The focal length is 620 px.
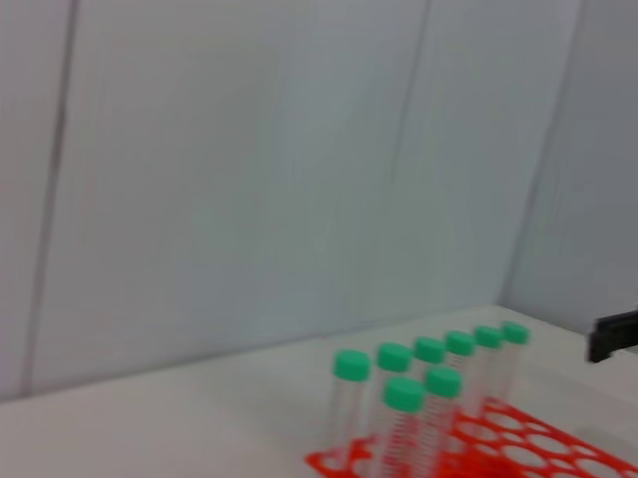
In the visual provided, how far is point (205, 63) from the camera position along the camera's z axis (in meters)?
0.497

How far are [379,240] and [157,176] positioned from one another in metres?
0.310

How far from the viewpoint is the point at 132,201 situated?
1.597 feet

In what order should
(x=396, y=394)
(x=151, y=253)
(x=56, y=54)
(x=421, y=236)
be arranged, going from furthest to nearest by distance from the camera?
(x=421, y=236) → (x=151, y=253) → (x=56, y=54) → (x=396, y=394)

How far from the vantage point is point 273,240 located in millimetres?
607

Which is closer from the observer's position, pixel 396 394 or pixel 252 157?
pixel 396 394

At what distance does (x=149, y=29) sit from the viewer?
1.499 ft

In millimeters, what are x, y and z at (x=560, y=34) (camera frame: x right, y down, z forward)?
(335, -284, 879)

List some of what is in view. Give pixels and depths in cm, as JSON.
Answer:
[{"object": "rack", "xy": [485, 458], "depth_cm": 41.4}]

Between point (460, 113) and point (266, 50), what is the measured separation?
1.034 feet

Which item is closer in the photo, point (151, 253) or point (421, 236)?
point (151, 253)

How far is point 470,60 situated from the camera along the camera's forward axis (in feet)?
2.450

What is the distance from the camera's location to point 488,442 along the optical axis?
0.425 m

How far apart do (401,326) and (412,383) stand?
0.470 metres

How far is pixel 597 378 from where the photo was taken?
76.6cm

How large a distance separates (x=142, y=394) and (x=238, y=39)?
296mm

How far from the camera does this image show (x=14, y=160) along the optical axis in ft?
1.375

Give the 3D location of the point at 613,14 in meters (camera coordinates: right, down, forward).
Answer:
(0.411, -0.313, 0.883)
